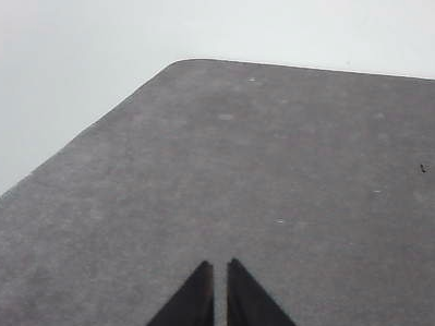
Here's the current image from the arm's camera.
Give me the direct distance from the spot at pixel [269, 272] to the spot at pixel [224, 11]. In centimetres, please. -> About 49.7 cm.
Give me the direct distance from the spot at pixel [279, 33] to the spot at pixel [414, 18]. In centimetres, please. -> About 18.5 cm.
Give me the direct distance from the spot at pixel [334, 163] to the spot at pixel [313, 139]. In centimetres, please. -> About 5.4 cm.
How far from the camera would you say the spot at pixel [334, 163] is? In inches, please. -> About 18.7 in.
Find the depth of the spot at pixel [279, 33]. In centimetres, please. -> About 72.7 cm.
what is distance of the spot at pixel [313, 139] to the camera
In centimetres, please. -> About 52.1 cm.
